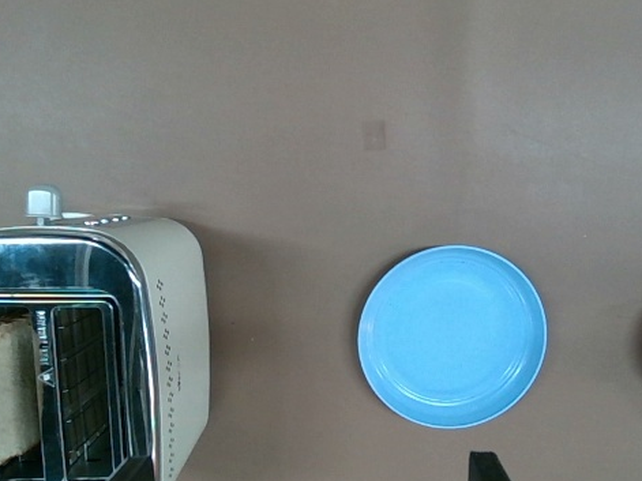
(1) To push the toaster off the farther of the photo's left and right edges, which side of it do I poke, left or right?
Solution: left
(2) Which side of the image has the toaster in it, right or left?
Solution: left
